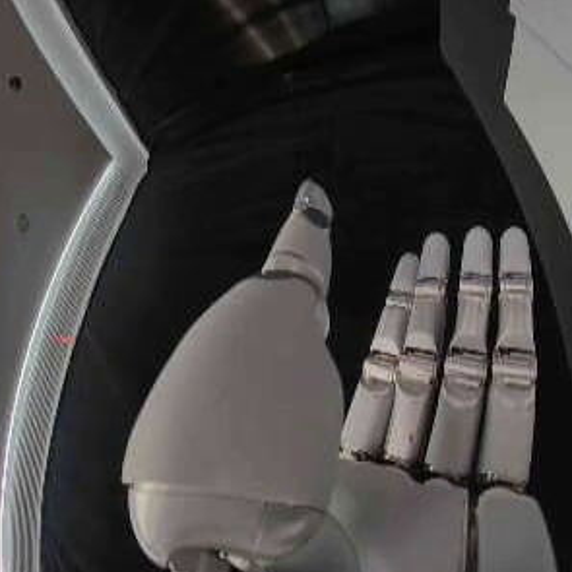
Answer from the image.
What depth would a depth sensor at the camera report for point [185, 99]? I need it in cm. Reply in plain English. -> Its depth is about 130.1 centimetres.
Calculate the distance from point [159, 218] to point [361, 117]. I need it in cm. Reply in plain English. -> I get 98.3 centimetres.
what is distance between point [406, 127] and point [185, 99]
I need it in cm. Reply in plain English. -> Estimated: 116.5 centimetres.
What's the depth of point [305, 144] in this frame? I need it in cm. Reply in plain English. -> Approximately 97.3 centimetres.
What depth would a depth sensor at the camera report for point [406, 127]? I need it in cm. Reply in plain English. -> Its depth is about 80.6 centimetres.
